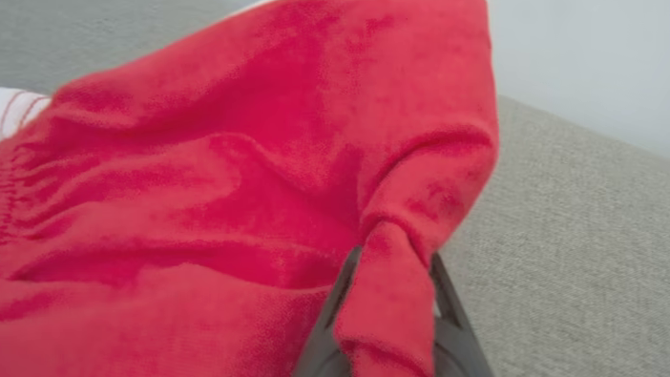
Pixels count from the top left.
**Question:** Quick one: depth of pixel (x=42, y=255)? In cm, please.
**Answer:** It's 14.0cm away.

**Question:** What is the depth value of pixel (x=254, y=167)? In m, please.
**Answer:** I'd say 0.145m.

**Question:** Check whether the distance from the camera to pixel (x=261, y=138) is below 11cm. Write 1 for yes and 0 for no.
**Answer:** 0

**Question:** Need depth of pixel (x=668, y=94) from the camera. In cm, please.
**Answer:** I'd say 37.0cm.

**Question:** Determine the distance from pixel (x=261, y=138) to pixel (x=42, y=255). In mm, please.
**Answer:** roughly 68mm

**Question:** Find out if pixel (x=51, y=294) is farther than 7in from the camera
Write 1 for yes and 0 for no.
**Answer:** 0

